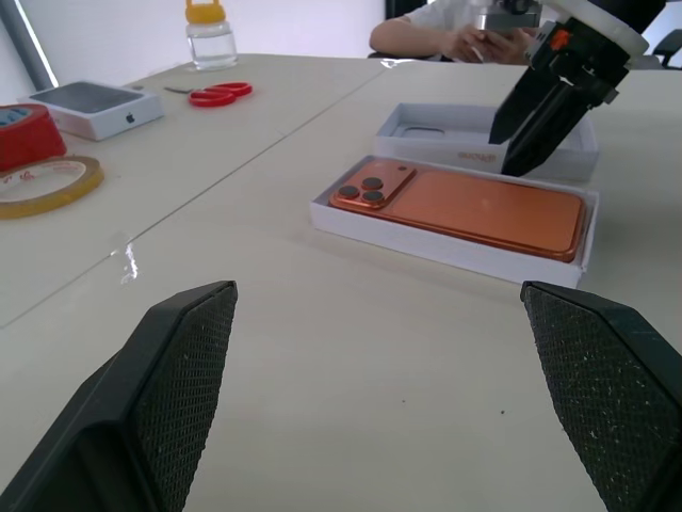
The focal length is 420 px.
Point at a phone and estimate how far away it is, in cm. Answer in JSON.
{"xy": [410, 192], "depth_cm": 29.6}
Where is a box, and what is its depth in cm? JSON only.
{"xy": [443, 130], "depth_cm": 41.4}
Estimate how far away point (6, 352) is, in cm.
22.8
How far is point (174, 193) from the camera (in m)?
0.36
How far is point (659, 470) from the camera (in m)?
0.06
